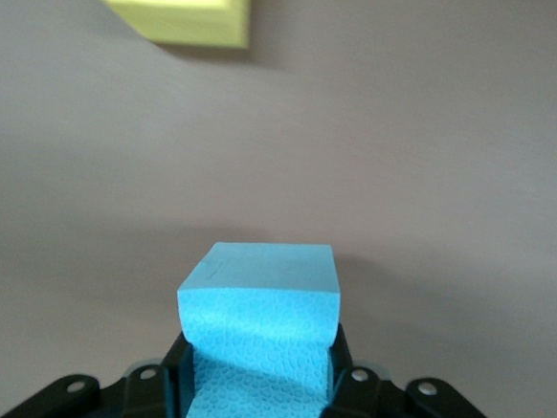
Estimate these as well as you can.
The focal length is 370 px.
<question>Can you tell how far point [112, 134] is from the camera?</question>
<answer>~9.8 in.</answer>
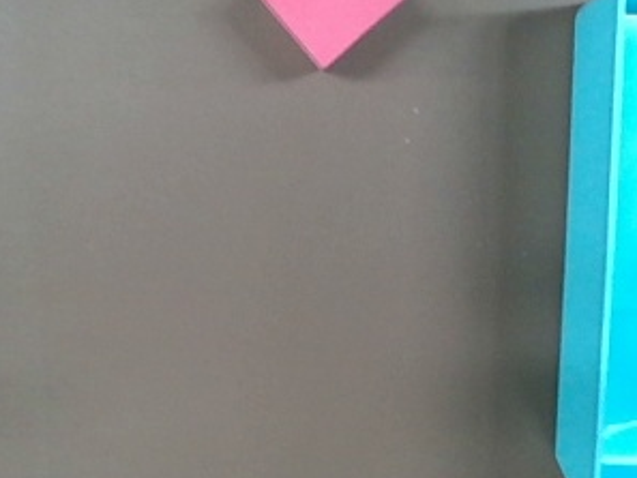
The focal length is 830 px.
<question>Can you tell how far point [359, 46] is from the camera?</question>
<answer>~20.1 in.</answer>
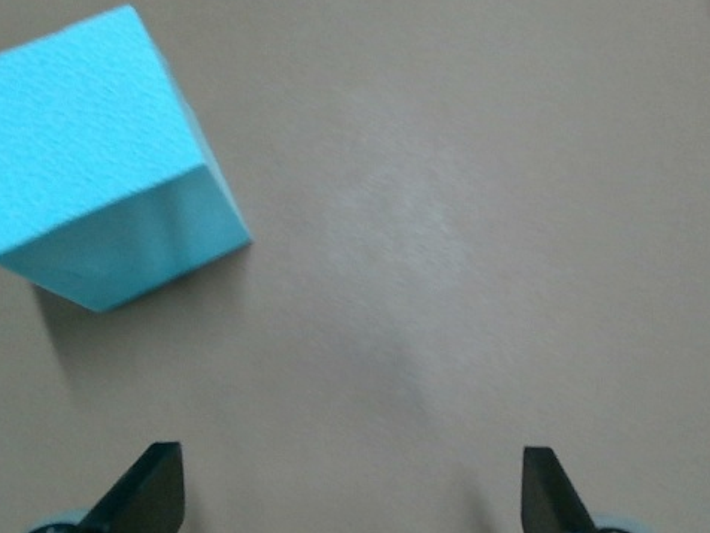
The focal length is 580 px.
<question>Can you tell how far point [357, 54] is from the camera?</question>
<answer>~9.5 in.</answer>
